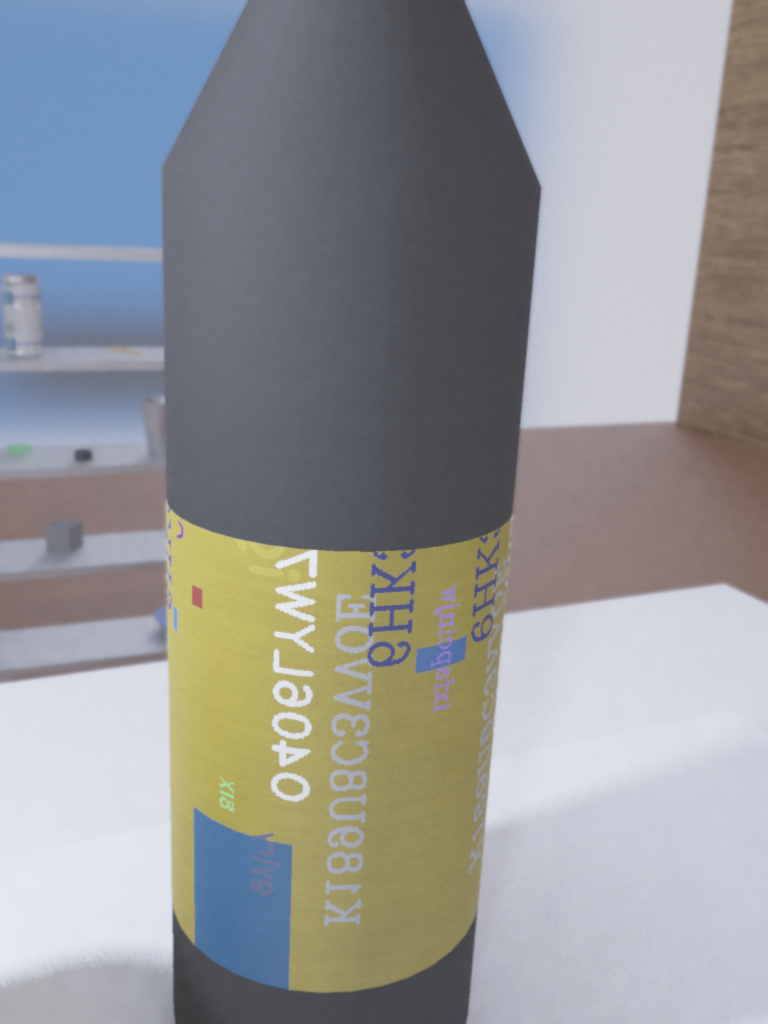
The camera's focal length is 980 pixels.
- the spot at 192,663 depth (from camera): 23.4 centimeters
- depth at the spot at 491,360: 21.4 centimeters
- nearer the camera, the spot at 304,157 or the spot at 399,908: the spot at 304,157
- distance camera to the spot at 559,653: 54.4 centimeters
- which farther the spot at 375,985 or the spot at 419,133: the spot at 375,985
